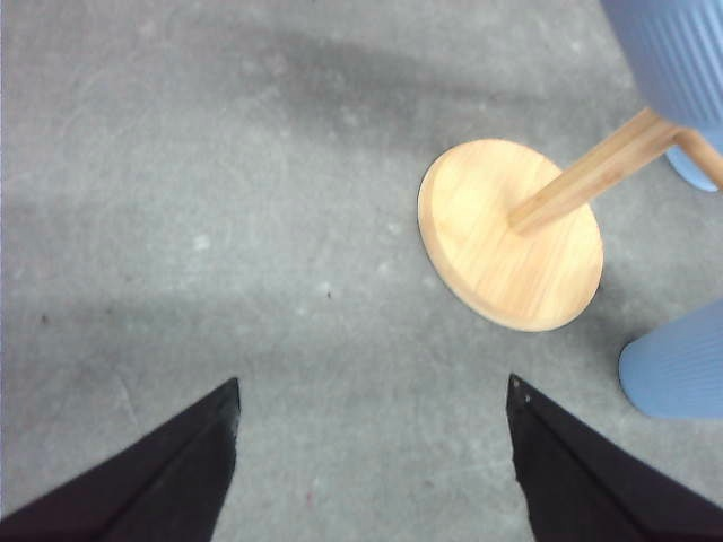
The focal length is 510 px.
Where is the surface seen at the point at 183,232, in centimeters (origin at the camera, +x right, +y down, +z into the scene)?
(-11.2, -2.2, 30.0)

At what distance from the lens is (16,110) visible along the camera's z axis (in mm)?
292

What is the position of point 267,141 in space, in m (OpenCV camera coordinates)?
(-0.073, -0.086, 0.344)

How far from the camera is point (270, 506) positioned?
262mm

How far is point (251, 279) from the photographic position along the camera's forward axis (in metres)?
0.30

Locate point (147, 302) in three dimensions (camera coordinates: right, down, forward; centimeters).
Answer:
(-12.3, 1.7, 27.8)

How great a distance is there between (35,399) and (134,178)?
130 millimetres

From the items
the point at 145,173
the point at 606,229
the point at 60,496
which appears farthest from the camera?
the point at 606,229

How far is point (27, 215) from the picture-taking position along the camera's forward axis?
0.27m

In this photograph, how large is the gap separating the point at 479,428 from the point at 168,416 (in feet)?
0.59

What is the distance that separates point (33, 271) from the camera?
0.26m

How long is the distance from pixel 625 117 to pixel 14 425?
53.1 cm

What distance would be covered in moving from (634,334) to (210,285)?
0.31m

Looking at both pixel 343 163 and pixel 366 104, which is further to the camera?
pixel 366 104

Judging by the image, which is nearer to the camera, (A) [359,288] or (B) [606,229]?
(A) [359,288]

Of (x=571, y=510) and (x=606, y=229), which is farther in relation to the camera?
(x=606, y=229)

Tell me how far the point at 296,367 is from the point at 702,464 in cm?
30.2

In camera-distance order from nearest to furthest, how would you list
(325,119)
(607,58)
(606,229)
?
(325,119) < (606,229) < (607,58)

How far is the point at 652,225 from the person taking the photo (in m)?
0.45

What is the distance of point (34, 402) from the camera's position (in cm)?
24.3

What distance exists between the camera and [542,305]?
35.9 centimetres

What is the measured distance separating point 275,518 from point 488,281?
19.5 centimetres

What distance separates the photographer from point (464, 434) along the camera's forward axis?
315mm
